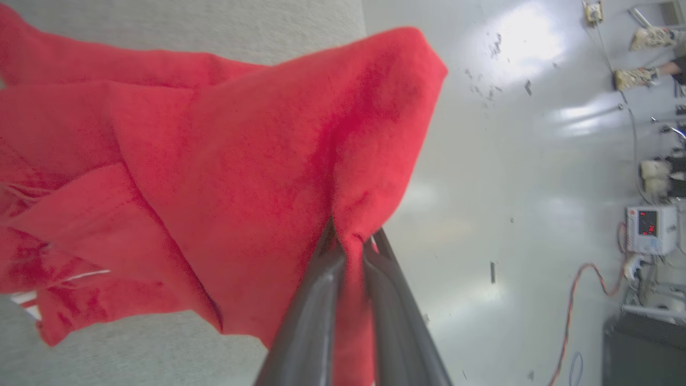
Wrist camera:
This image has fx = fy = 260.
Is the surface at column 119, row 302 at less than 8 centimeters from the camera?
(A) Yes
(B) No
B
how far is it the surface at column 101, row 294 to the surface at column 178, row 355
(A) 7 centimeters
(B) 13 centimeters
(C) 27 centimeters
A
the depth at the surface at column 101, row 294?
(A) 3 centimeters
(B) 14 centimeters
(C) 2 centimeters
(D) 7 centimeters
B
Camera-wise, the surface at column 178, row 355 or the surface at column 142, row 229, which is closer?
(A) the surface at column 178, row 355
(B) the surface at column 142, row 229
B
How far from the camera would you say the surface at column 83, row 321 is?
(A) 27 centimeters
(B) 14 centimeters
B
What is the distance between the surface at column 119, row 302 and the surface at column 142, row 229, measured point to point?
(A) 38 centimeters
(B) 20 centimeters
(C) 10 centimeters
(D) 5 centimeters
D
